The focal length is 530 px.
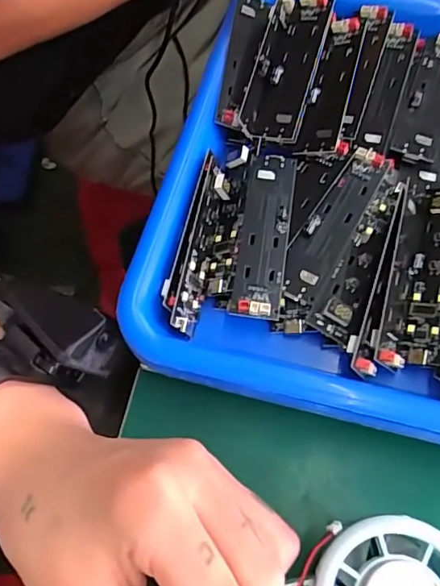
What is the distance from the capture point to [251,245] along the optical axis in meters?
0.263

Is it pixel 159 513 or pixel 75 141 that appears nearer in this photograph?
pixel 159 513

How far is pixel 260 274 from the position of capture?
0.254m

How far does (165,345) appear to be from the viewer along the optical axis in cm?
23.8

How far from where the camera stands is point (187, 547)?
166 millimetres

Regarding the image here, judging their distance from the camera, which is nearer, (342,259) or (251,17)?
(342,259)

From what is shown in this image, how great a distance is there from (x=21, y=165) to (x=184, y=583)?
0.719 meters

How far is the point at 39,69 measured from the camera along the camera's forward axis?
0.548 m

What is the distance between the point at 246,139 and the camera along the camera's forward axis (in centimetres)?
29.0

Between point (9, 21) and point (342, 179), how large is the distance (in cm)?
24.7

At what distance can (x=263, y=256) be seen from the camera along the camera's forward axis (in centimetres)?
25.9

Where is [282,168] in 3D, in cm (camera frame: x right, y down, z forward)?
(3.3, -6.6, 27.8)

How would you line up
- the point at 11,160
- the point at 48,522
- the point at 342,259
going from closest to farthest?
1. the point at 48,522
2. the point at 342,259
3. the point at 11,160

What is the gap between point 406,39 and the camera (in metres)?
0.312

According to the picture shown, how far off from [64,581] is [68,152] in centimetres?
52.5

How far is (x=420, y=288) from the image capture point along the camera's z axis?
25.4 centimetres

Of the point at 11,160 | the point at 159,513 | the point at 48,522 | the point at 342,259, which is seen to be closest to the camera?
the point at 159,513

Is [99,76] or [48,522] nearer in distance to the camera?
[48,522]

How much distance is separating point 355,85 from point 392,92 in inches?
1.04

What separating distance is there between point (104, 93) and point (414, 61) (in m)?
0.348

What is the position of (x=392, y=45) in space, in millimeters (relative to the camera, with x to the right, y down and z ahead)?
(103, -148, 311)

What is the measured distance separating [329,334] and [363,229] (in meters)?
0.060

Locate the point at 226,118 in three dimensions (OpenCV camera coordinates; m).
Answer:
(0.003, -0.097, 0.289)
